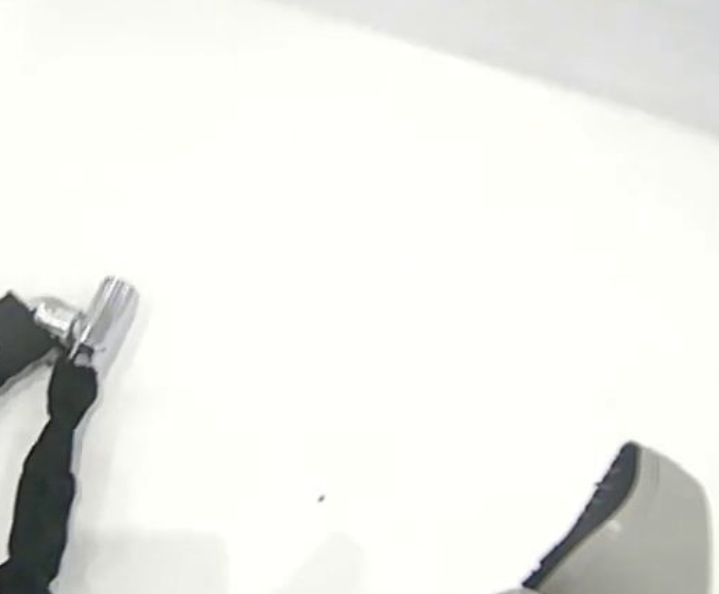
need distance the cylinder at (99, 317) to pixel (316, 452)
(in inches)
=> 4.4
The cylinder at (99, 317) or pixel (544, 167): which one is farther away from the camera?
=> pixel (544, 167)
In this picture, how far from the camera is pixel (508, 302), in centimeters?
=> 34.3
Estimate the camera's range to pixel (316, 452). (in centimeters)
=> 28.7
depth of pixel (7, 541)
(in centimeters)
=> 23.7
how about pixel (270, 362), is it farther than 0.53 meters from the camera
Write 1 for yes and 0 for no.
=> 0
